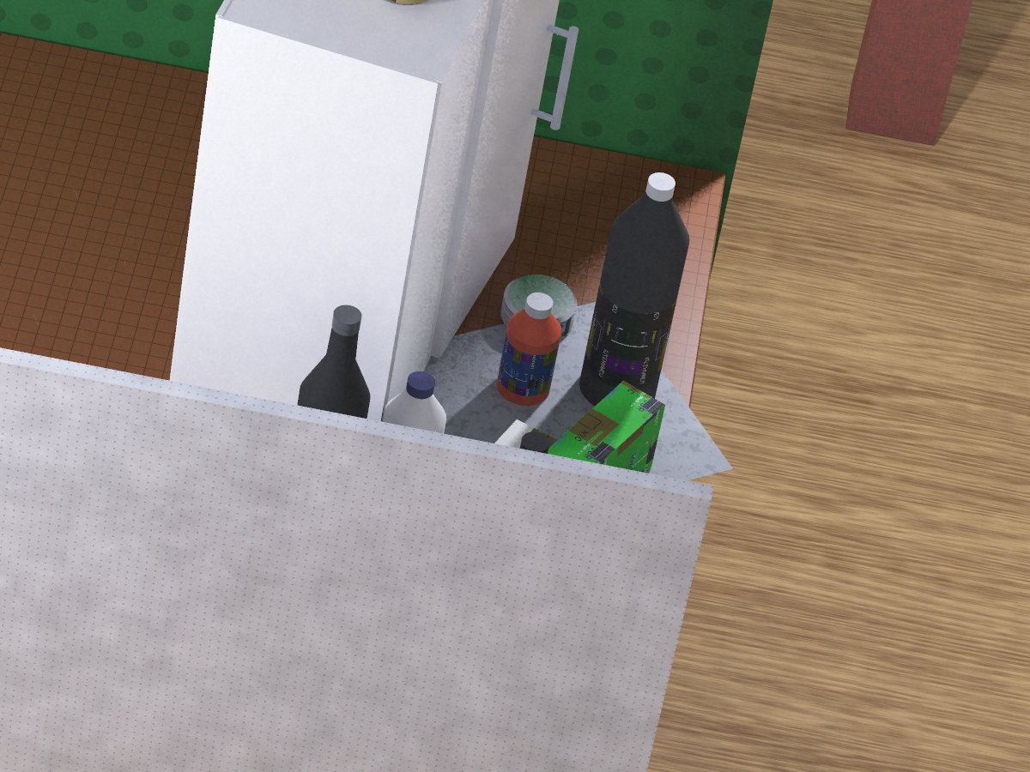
From where this photo was taken, how far away is the bottle at [530, 352]?
A. 29.9 ft B. 5.9 ft C. 10.1 ft D. 17.4 ft

D

Find the distance between the point at [716, 458] and the camera.
A. 17.5 ft B. 26.4 ft

A

What depth does the camera see the point at [220, 328] at?
A. 28.2 ft B. 46.8 ft C. 17.0 ft

C

What's the depth of the point at [642, 434] in this frame?
A. 36.8 ft B. 78.9 ft C. 17.2 ft

C

Compute the depth of the point at [538, 129] in camera coordinates.
A. 18.8 ft B. 5.2 ft C. 9.8 ft

A

From this vantage point, how far off is the point at [5, 135]?
A. 30.1 ft B. 18.3 ft

B

how far away is the point at [627, 408] from the camera in this shot
A. 36.4 ft B. 17.2 ft C. 8.1 ft

B

